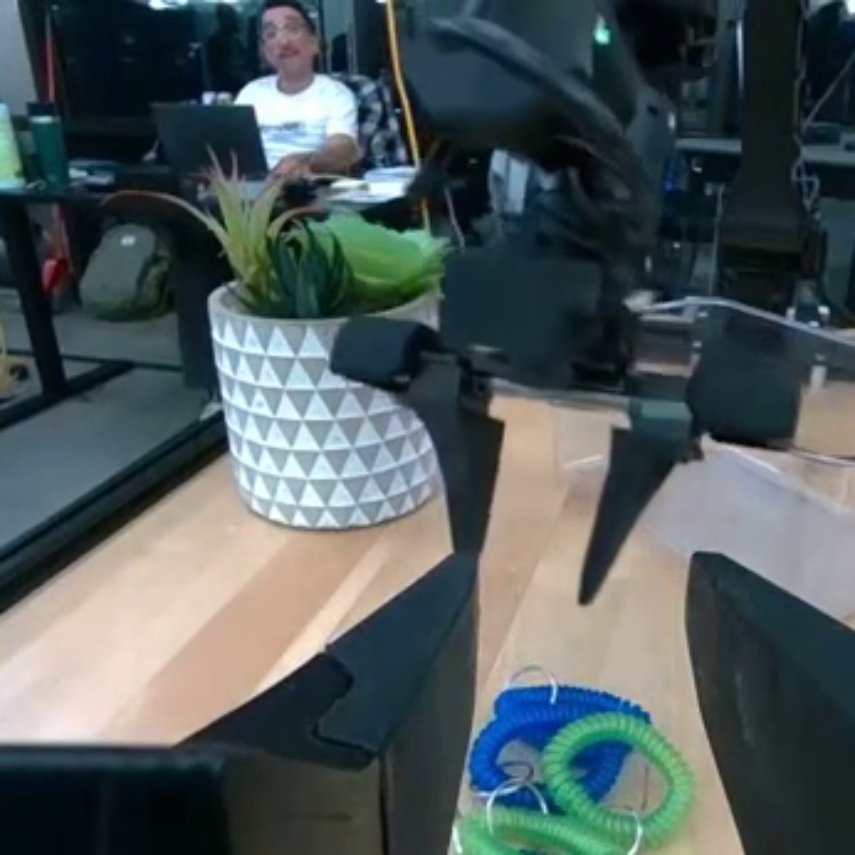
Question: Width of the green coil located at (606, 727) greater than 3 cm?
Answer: Yes.

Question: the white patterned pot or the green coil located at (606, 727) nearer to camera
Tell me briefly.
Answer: It looks like the green coil is nearer.

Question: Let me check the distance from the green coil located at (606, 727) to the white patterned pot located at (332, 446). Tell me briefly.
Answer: About 22.4 cm apart.

